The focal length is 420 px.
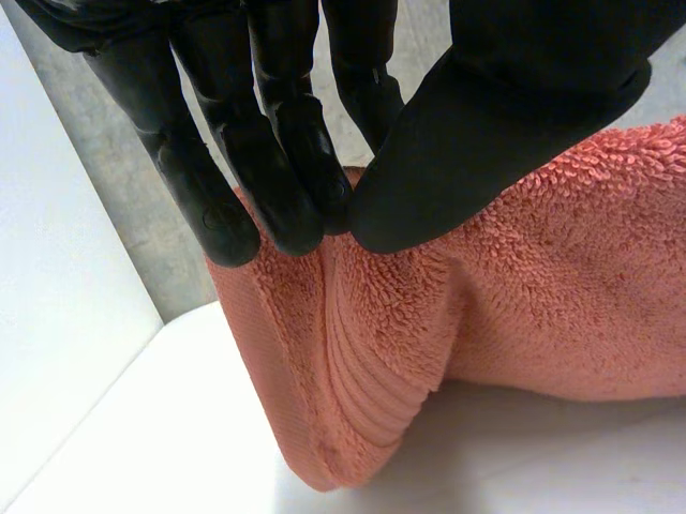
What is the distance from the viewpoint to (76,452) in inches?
14.97

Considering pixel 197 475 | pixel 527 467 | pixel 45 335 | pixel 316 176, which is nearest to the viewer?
pixel 316 176

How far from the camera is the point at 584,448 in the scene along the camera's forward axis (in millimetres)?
196

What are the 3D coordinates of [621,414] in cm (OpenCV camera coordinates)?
(13.7, 7.7, 20.6)

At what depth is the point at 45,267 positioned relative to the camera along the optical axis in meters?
0.483

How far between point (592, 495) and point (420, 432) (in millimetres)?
90

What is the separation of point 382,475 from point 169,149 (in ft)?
0.637

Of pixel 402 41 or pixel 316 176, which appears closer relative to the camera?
pixel 316 176

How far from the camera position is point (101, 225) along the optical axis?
0.636 m

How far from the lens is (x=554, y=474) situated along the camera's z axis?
0.618ft

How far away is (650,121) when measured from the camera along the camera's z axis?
2.342 feet

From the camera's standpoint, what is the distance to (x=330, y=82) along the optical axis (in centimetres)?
65.7

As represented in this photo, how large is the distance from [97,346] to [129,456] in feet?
0.740

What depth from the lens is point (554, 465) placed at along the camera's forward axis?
19.3 centimetres

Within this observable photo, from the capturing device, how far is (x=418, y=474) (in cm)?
21.5

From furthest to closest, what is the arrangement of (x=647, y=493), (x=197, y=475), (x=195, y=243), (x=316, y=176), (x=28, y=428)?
(x=195, y=243), (x=28, y=428), (x=197, y=475), (x=647, y=493), (x=316, y=176)

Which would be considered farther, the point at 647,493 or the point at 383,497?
the point at 383,497

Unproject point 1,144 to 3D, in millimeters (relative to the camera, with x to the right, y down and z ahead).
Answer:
(-400, -136, 487)

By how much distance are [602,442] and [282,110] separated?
0.204 meters

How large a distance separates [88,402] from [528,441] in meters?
0.457

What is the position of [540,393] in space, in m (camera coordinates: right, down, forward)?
(0.110, 0.075, 0.234)

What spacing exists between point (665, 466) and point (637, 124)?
0.725m

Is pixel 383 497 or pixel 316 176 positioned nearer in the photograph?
pixel 316 176
